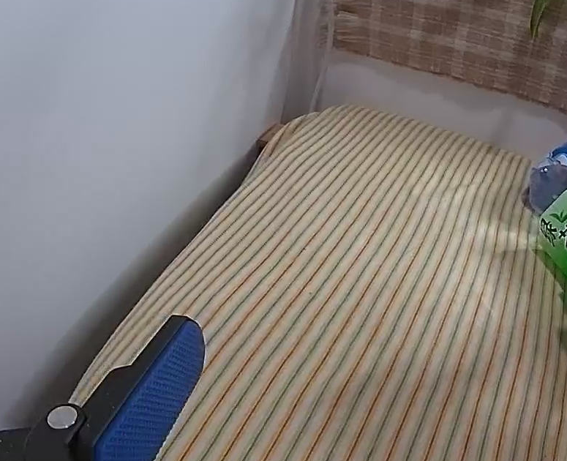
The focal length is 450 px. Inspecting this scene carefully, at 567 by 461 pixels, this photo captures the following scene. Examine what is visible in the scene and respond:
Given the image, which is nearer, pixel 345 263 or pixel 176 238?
pixel 345 263

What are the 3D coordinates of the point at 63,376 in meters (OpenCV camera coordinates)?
(-0.182, 0.116, 0.318)

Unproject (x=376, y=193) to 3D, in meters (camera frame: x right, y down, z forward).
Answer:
(0.078, -0.031, 0.375)

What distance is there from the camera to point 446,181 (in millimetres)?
392

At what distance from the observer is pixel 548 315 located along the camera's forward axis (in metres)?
0.268

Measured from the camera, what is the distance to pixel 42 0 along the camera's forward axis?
0.652ft

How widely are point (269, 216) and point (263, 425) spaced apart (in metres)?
0.172

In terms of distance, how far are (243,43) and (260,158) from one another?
0.375 ft

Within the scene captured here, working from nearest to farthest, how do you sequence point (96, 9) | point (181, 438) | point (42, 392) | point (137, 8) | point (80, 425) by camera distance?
point (80, 425) → point (181, 438) → point (96, 9) → point (137, 8) → point (42, 392)

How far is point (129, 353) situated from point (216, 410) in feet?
0.224

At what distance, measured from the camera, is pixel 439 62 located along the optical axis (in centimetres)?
42.8

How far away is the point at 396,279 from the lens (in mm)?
300

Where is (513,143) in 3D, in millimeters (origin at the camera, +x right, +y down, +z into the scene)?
(251, -96, 441)

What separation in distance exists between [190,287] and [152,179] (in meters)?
0.107

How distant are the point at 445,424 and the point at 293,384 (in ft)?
0.280

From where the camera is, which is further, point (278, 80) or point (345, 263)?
point (278, 80)

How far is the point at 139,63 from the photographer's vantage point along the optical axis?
11.45 inches

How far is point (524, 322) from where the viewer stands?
0.265m

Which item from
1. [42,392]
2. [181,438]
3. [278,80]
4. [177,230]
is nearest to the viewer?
[181,438]

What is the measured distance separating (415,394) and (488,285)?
0.355ft

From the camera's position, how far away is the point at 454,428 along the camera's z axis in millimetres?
215

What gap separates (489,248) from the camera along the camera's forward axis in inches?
12.73

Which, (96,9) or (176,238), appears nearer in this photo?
(96,9)
